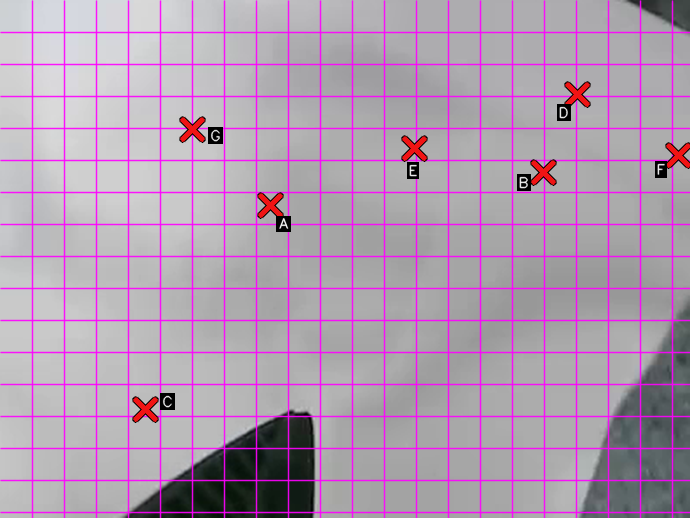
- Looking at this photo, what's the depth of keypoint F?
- 195mm
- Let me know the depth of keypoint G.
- 188mm
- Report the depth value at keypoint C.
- 200mm
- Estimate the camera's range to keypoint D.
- 191mm
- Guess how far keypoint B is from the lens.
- 194mm
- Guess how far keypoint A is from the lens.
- 191mm
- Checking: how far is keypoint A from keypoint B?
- 68mm
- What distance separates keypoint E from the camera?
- 192mm
